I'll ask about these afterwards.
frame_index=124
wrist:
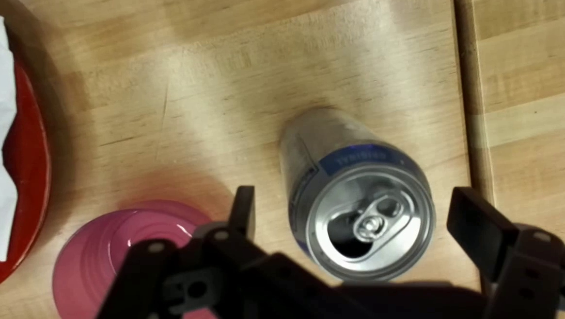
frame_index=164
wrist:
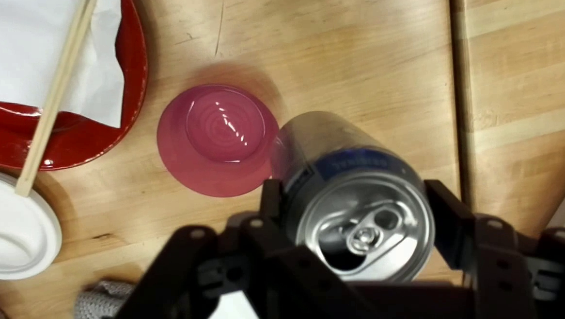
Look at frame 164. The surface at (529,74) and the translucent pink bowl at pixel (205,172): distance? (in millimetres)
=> ~355 millimetres
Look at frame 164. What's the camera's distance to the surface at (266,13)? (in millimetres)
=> ~331 millimetres
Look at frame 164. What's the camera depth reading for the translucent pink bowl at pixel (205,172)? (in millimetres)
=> ~382 millimetres
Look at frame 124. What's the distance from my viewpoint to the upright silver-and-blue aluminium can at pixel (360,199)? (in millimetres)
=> ~149 millimetres
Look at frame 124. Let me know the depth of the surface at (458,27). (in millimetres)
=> ~253 millimetres
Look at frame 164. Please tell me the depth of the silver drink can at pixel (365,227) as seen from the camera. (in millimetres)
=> ~139 millimetres
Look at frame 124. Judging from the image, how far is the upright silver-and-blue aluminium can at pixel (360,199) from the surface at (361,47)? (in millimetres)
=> ~136 millimetres
